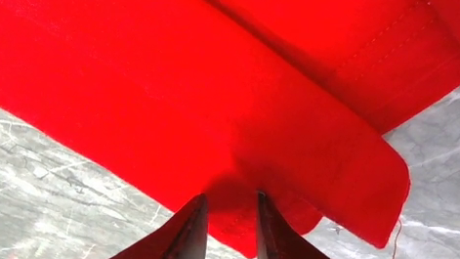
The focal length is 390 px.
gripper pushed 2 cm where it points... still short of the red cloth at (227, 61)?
no
